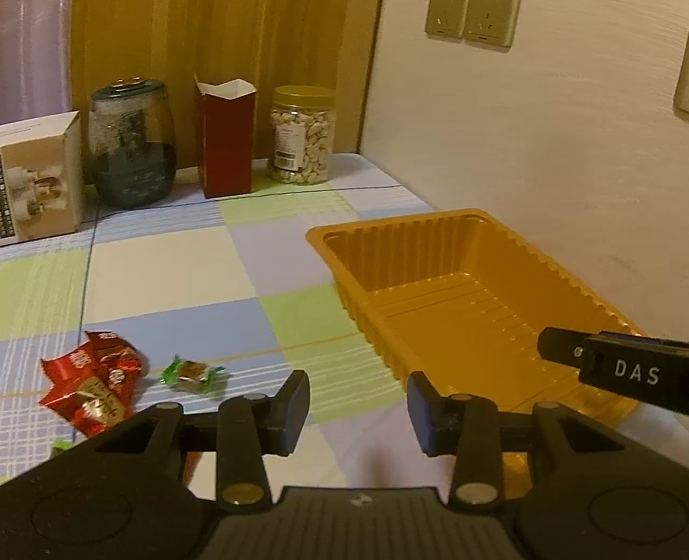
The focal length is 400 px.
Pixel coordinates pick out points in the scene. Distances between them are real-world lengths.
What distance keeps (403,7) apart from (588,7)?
1.116 feet

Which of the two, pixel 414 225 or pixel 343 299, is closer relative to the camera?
pixel 343 299

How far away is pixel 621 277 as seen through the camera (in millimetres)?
322

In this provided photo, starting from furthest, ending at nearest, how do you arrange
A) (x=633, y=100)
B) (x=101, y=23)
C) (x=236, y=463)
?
1. (x=101, y=23)
2. (x=633, y=100)
3. (x=236, y=463)

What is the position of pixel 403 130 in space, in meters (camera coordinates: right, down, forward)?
(0.092, -0.239, 0.606)

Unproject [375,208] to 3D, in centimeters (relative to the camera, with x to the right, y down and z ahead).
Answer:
(4.3, -9.9, 54.3)

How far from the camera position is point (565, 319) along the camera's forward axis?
1.081 feet

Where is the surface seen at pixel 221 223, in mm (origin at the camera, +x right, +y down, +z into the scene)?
(-151, -69, 470)

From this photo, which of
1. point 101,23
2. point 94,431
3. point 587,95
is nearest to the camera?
point 94,431

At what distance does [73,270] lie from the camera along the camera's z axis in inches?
14.41

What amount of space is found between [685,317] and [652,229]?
8.7 centimetres

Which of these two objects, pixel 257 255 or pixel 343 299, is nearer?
pixel 343 299

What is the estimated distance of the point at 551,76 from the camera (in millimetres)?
344

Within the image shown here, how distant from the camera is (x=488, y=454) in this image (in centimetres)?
7.1

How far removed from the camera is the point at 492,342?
344 mm

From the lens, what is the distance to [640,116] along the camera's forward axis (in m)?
0.27

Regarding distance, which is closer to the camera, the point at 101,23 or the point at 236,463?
the point at 236,463

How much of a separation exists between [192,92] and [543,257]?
535 mm

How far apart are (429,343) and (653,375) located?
23.1 centimetres

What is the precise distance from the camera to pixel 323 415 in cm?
26.7

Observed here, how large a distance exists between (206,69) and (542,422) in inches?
24.61

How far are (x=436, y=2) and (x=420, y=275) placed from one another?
0.40 metres

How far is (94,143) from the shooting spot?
0.42m
